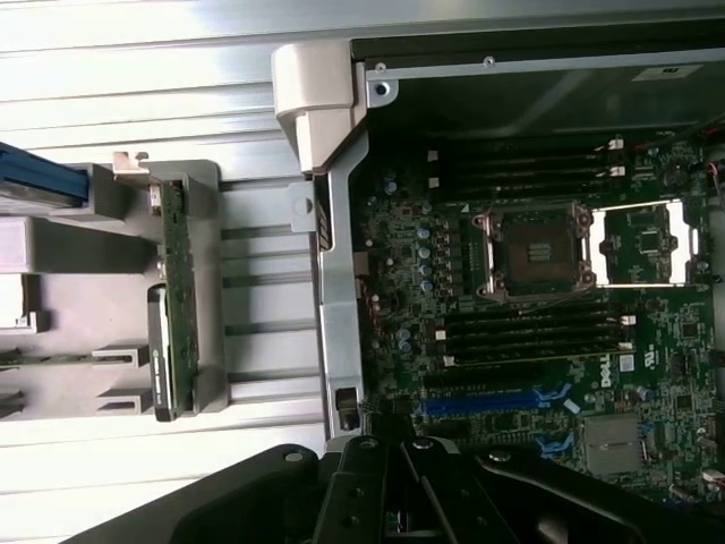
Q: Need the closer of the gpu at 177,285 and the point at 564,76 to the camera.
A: The point at 564,76
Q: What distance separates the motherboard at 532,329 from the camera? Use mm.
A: 354 mm
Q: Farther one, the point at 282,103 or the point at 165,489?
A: The point at 165,489
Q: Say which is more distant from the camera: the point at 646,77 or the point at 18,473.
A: The point at 18,473
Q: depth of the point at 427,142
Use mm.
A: 343 mm
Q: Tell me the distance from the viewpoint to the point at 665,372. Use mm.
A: 360 mm
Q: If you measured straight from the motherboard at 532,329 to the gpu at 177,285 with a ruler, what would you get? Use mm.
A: 269 mm
